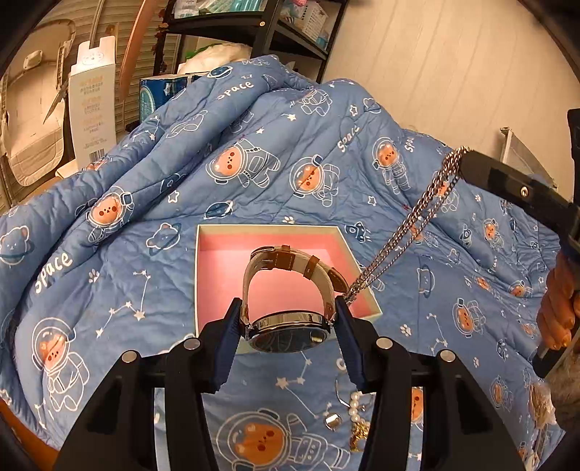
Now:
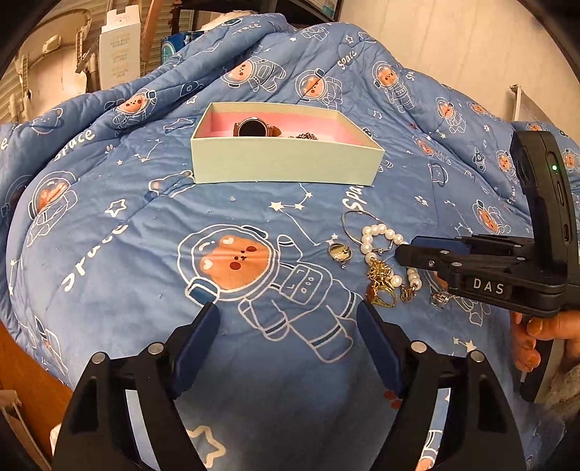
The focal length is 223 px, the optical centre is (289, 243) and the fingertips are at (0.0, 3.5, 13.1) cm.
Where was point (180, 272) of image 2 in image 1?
[222, 455]
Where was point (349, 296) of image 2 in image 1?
[338, 452]
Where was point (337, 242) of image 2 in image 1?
[331, 412]
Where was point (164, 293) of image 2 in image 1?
out of view
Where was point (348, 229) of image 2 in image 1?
[340, 394]
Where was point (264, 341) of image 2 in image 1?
out of view
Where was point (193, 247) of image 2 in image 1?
[227, 438]
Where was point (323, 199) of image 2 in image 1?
[321, 364]
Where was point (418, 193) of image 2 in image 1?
[404, 319]
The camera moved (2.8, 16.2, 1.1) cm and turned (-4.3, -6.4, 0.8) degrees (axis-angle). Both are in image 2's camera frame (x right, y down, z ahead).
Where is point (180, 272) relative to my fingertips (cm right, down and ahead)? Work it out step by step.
Same point in image 1: (222, 455)
Lens distortion: too large to triangulate
Depth by eye: about 12.9 cm
Right of the camera: about -7.0 cm
Down from the camera: about 1.8 cm
From the fingertips = (right, down, depth) - fingertips = (-7.0, 1.8, 12.9) - (0.0, 3.5, 13.1) = (-7.0, -1.7, -0.2) cm
Is that point where the fingertips would close? no
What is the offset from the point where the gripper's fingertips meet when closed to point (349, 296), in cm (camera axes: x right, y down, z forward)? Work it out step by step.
Same point in image 1: (338, 452)
Lens distortion: too large to triangulate
Depth by eye: about 14.2 cm
Right of the camera: about 4.0 cm
Down from the camera: about 3.5 cm
From the fingertips = (right, down, depth) - fingertips = (4.0, 3.5, 14.2) - (0.0, 3.5, 13.1) = (4.0, 0.0, 1.1) cm
Is that point where the fingertips would close? maybe
